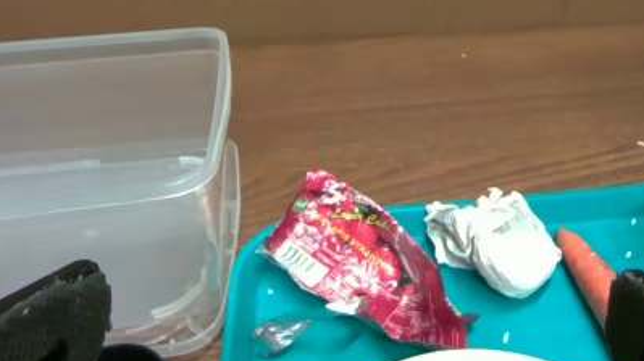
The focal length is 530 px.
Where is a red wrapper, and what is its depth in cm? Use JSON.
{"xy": [349, 255], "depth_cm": 30.5}
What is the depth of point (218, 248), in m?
0.28
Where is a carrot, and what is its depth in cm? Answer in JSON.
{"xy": [593, 274], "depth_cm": 28.7}
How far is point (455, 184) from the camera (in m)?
0.39
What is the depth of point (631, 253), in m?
0.32
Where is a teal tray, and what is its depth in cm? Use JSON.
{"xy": [539, 326], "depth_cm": 27.7}
